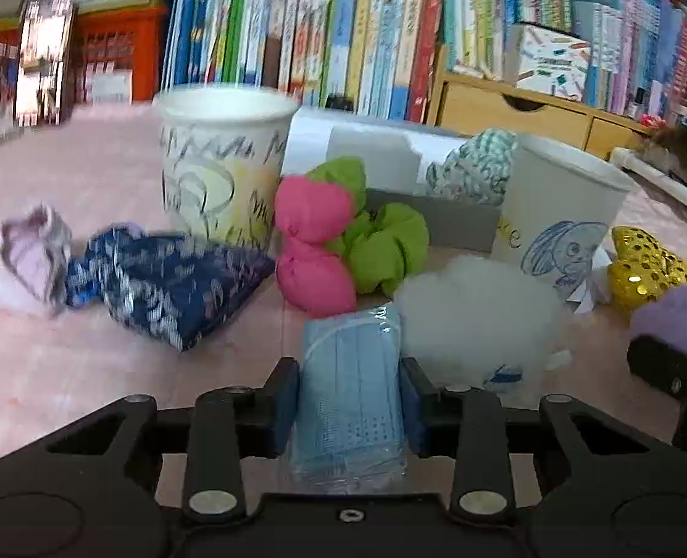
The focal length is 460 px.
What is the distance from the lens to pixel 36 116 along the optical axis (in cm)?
45.0

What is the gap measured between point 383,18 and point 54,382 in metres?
0.591

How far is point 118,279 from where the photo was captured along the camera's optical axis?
0.180m

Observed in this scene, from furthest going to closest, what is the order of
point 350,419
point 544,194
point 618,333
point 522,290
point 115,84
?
point 115,84
point 618,333
point 544,194
point 522,290
point 350,419

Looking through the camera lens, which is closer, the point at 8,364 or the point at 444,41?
the point at 8,364

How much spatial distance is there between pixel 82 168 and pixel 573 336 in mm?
392

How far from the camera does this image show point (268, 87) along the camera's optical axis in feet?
1.936

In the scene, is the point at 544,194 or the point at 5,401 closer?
the point at 5,401

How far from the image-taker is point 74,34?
1.482 ft

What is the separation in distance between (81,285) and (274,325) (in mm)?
94

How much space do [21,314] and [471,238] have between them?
271 mm

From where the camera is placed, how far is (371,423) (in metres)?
0.121

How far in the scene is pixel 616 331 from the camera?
0.814 ft

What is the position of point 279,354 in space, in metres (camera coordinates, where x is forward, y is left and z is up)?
(0.199, 0.028, -0.033)

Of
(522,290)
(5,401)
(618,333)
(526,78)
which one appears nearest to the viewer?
(5,401)

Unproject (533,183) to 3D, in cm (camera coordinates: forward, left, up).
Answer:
(22.5, -10.0, 5.0)

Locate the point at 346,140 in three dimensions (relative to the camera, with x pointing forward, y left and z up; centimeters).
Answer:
(32.1, -0.2, 9.9)

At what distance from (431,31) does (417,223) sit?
427mm

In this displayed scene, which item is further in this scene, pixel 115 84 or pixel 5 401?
pixel 115 84

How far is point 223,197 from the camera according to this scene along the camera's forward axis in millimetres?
214

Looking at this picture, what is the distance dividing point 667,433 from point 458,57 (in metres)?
0.585

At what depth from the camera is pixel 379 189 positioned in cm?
28.7

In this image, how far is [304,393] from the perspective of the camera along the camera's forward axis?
130mm
